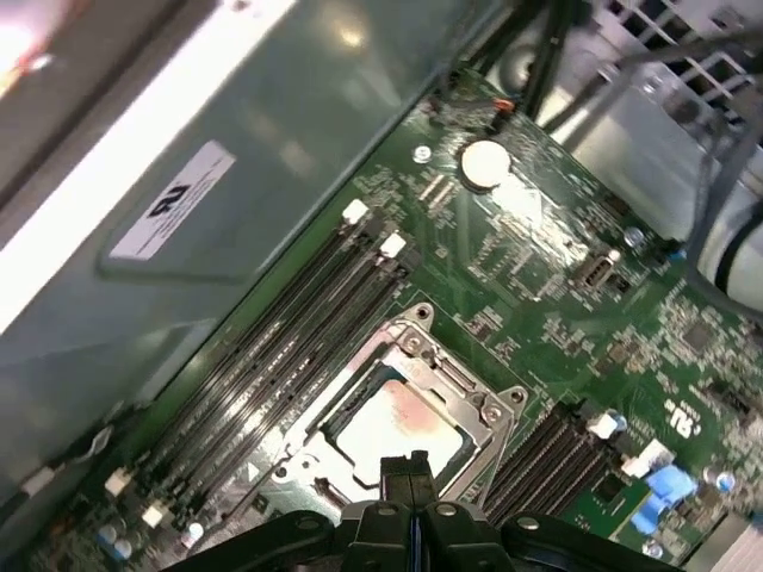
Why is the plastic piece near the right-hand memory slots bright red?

It isn't red, the plastic piece by those slots is light blue.

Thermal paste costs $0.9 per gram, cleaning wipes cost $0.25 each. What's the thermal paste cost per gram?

$0.9 per gram

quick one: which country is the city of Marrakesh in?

Morocco

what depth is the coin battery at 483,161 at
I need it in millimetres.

202 millimetres

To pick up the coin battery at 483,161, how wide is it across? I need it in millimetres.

23 millimetres

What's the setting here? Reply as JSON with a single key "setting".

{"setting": "inside an open computer case with a green motherboard"}

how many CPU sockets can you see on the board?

Just one

